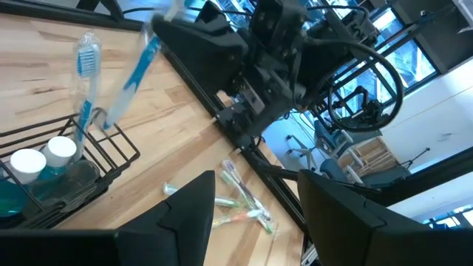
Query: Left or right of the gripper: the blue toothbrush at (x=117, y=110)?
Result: Left.
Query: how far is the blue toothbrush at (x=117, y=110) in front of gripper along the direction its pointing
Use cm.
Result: Roughly 13.6 cm.
